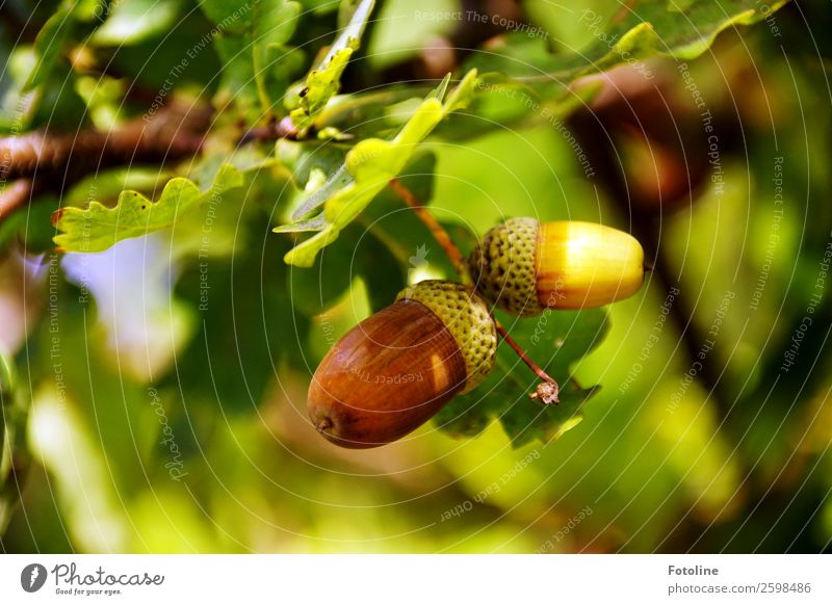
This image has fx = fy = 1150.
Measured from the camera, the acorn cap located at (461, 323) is 173 millimetres away.
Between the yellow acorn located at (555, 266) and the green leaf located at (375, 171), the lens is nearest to the green leaf.
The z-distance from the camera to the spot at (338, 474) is 205 millimetres.
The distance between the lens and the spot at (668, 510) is 206 millimetres.
